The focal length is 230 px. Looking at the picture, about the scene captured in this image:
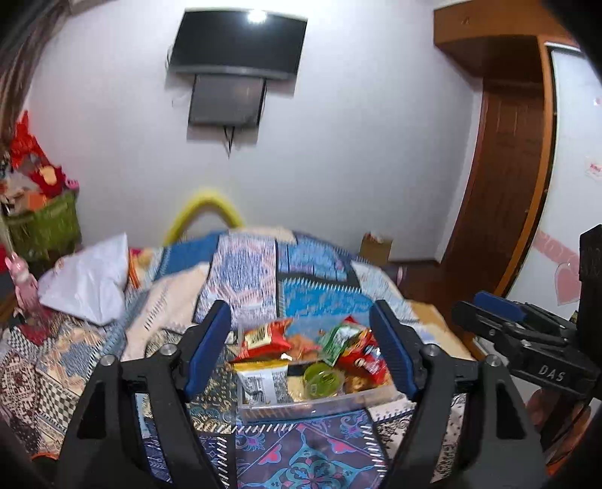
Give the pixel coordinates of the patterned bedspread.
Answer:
[294, 459]

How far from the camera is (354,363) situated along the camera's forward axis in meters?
0.29

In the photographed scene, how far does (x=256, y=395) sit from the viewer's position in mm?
233

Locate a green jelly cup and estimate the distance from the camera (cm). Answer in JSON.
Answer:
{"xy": [323, 380], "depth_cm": 26.3}

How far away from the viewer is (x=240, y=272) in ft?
1.73

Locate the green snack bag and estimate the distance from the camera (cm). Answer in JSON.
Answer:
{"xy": [336, 342], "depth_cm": 31.1}

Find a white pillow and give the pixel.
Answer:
(90, 278)

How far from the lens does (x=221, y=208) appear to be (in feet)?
4.32

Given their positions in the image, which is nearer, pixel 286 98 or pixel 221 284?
pixel 221 284

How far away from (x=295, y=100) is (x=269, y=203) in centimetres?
65.1

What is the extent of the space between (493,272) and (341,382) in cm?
193.5

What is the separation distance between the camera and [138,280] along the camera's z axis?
592mm

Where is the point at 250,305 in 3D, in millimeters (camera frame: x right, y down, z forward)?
(-108, 131, 467)

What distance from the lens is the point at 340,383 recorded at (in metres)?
0.27

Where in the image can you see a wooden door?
(501, 195)

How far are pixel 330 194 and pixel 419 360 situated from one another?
147.1 cm

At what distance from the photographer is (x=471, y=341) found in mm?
1018

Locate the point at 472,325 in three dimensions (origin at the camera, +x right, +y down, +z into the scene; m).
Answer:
(0.120, 0.058, 0.121)

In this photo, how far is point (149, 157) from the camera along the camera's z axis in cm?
105.9

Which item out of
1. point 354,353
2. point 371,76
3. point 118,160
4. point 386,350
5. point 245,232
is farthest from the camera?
point 371,76

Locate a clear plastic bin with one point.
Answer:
(319, 404)

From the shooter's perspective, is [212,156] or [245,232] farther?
[212,156]

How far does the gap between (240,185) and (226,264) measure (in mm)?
886
